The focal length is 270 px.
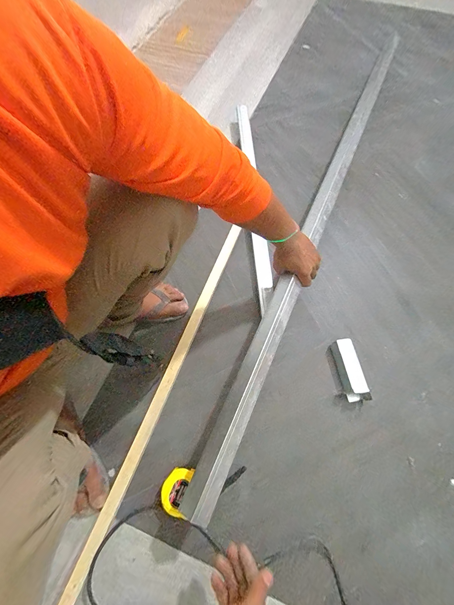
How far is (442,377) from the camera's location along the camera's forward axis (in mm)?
626

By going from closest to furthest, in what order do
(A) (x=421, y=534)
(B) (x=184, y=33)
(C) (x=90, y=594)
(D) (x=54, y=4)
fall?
(D) (x=54, y=4)
(C) (x=90, y=594)
(A) (x=421, y=534)
(B) (x=184, y=33)

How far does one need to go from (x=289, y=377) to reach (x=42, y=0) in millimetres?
663

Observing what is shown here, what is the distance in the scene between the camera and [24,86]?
17.2cm

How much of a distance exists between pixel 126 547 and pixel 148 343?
39.4 cm

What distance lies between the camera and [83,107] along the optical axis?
198 mm

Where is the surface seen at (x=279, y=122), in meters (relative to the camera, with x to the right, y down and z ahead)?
(0.192, -0.662, 0.979)

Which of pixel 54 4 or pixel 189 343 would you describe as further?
pixel 189 343

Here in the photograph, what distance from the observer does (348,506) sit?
526 millimetres

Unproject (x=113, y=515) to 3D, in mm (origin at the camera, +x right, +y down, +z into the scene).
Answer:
(-219, 411, 514)

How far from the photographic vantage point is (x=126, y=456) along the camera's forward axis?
1.854ft

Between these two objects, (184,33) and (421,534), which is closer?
(421,534)

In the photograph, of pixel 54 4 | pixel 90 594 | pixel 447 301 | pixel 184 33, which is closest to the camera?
pixel 54 4

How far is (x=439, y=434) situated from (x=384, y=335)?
9.27 inches

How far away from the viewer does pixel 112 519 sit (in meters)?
0.513

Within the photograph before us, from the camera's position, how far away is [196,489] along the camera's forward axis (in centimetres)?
43.5

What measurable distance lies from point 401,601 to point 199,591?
353mm

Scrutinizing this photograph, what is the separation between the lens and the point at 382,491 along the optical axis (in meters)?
0.541

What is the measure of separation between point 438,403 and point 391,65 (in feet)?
4.449

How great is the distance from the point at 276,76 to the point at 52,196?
4.295 feet

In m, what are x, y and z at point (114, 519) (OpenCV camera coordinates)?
(-0.219, 0.425, 0.521)

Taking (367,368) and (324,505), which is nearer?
(324,505)

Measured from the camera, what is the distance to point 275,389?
2.085ft
